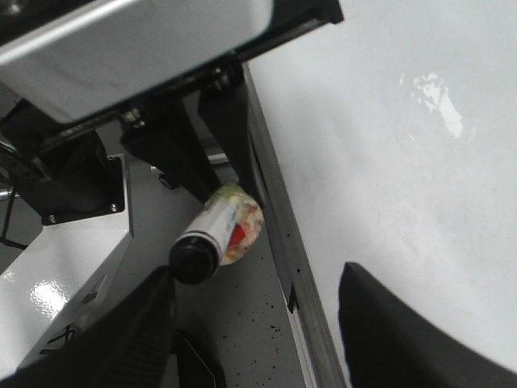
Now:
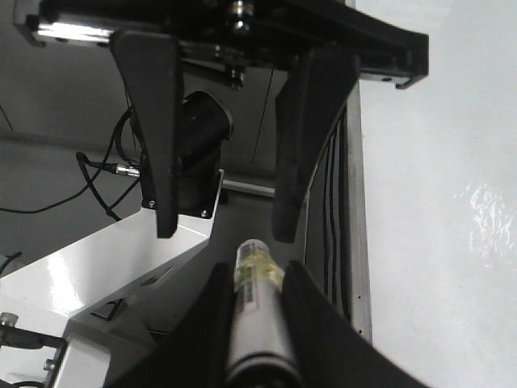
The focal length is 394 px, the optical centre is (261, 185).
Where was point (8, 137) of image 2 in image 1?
out of view
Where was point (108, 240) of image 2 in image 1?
[22, 271]
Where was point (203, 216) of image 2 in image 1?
[114, 210]
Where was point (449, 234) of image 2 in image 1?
[357, 134]
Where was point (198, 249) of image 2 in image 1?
[124, 246]
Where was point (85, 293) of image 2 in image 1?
[21, 334]
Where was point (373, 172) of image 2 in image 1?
[273, 98]
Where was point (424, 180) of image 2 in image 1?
[321, 87]
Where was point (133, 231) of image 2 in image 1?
[45, 252]
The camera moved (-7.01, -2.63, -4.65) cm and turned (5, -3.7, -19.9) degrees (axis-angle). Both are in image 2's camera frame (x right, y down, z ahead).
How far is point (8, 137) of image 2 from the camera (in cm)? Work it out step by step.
Match in image 1: out of view, so can't triangulate
Estimated depth ≈ 157.7 cm
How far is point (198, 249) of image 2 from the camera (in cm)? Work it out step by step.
Match in image 1: (124, 246)
Lens distortion: small
With the camera's turn undone = (124, 246) rotated by (-5, 3.7, 19.9) degrees = (132, 233)
Disparity in x = 132 - 198 = -66 px
Pixels from centre = 132 - 261 = -129 px
Depth = (focal length × move right - pixels from centre × move ahead) / disparity = (394 × (-7.01) - (-129) × (-4.65)) / (-66) = (-2761.94 - 599.85) / (-66) = -3361.79 / (-66) = 50.9 cm
